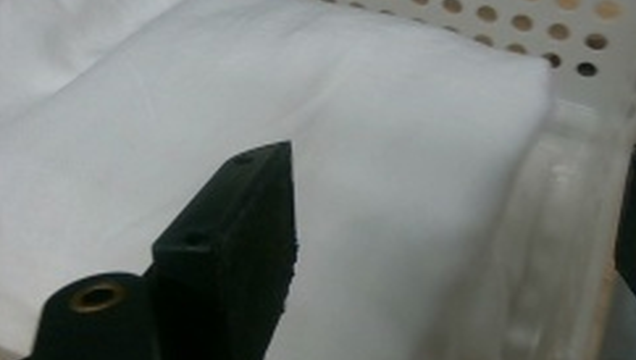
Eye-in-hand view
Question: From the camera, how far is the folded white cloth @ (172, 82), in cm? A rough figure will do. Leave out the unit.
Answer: 18

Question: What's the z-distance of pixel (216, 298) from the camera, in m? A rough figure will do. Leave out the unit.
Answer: 0.07

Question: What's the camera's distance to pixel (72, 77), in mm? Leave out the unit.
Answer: 193

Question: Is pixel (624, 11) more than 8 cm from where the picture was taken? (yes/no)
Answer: yes

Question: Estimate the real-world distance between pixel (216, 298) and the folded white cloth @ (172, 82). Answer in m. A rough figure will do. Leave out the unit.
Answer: 0.12

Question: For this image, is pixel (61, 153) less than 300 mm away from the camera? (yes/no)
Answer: yes

